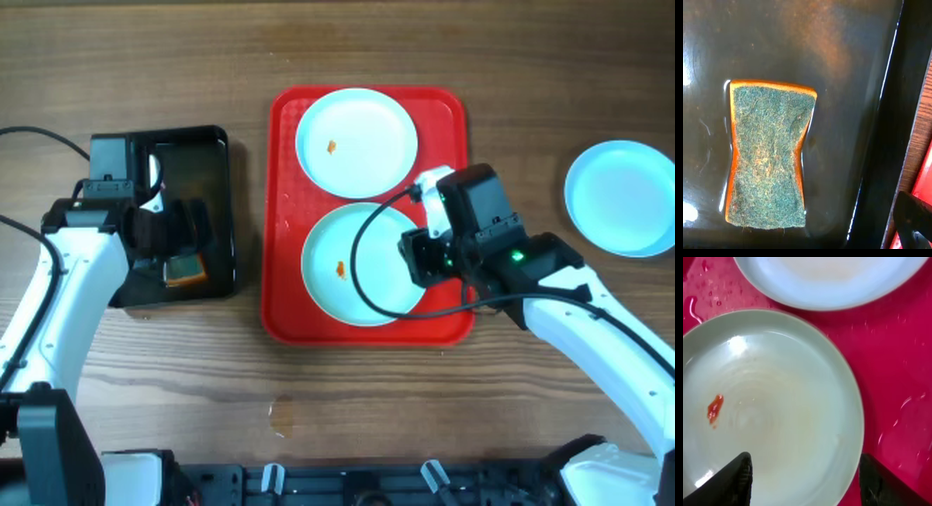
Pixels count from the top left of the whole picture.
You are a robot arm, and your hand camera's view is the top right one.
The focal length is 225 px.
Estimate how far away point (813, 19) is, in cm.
15.2
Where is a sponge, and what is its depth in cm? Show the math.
Position in the image: (768, 153)
Edges: (760, 228), (774, 82)
Apparent size = √((774 - 760)² + (228 - 82)²) = 147 px
Real size ≈ 9.2 cm
Distance = focal length × real size / apparent size = 225 × 9.2 / 147 = 14.1 cm
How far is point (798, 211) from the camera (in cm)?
14.4
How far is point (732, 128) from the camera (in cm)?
13.6
